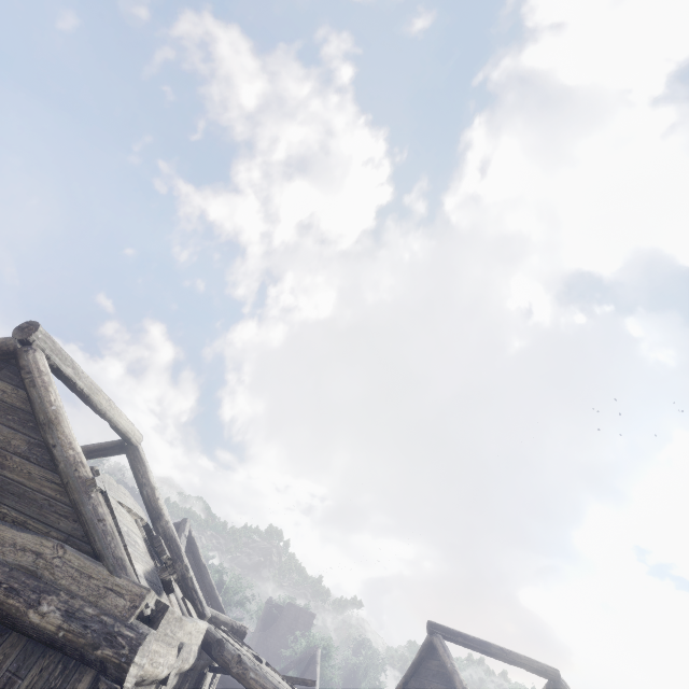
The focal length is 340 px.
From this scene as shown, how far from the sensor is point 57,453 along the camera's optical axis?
5426 millimetres

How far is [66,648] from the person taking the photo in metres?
4.05

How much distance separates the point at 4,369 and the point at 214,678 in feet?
45.8

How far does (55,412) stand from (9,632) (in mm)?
2971

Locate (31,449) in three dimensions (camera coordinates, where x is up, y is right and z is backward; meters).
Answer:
(-1.68, -4.99, -5.50)

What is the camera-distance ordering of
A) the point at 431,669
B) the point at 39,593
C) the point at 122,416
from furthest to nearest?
the point at 431,669, the point at 122,416, the point at 39,593

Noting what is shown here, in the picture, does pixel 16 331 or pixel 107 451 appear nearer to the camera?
pixel 16 331

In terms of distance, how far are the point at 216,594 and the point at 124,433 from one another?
420 inches

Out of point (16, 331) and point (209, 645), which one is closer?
point (16, 331)

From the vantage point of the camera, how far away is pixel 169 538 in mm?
8836

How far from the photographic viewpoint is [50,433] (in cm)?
558

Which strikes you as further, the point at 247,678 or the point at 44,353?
the point at 247,678

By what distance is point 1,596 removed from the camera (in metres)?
4.18

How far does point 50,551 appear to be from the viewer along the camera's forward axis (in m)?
4.69

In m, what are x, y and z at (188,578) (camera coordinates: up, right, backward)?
(-5.72, -3.80, -8.41)

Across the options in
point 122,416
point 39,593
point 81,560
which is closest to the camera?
point 39,593

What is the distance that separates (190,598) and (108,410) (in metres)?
4.94

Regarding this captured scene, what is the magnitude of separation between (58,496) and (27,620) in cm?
155

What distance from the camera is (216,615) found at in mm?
11227

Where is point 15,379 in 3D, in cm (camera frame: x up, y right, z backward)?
(-62, -585, -613)

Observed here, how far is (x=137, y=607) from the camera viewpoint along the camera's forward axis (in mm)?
4492

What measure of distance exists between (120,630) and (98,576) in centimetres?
77

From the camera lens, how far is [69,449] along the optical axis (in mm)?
5512
